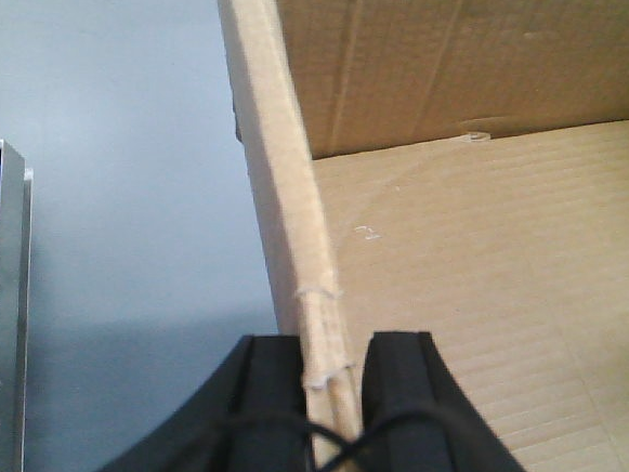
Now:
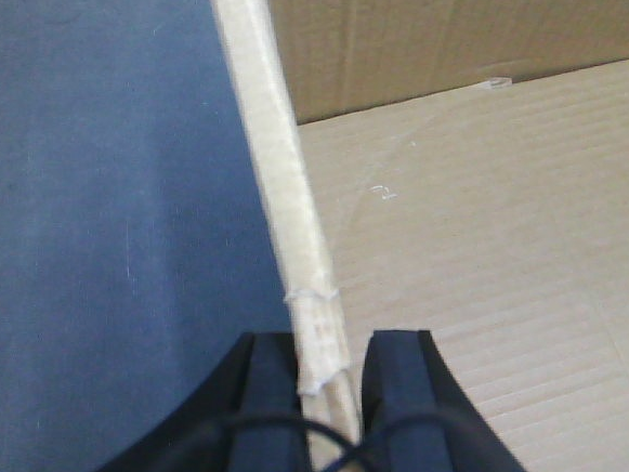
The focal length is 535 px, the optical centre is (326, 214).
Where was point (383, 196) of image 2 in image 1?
[367, 237]
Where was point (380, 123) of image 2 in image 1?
[366, 168]
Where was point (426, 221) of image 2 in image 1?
[407, 263]
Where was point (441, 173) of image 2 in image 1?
[423, 218]
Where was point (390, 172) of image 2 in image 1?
[374, 214]
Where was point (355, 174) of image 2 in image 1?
[340, 214]
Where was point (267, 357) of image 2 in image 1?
on the gripper
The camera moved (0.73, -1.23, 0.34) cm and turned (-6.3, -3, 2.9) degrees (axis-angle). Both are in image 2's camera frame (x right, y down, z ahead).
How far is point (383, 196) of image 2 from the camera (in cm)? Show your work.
Match in image 1: (367, 237)
Lens distortion: small
With the camera's turn undone = (367, 237) rotated by (6.3, 3, -2.9) degrees = (395, 175)
Parallax in y = 175 - 196 = -21 px
Pixels from centre = 175 - 214 = -39 px
Depth = (focal length · move down - pixels from centre · move ahead) / parallax = (535 · (-1.23) - (-39) · 0.34) / (-21) = (-658.05 - (-13.26)) / (-21) = -644.79 / (-21) = 30.7 cm
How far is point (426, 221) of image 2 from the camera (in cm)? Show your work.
Match in image 1: (407, 263)
Lens distortion: small
With the camera's turn undone = (407, 263) rotated by (6.3, 3, -2.9) degrees = (436, 199)
Parallax in y = 199 - 221 = -22 px
Pixels from centre = 199 - 214 = -15 px
Depth = (focal length · move down - pixels from centre · move ahead) / parallax = (535 · (-1.23) - (-15) · 0.34) / (-22) = (-658.05 - (-5.1)) / (-22) = -652.95 / (-22) = 29.7 cm
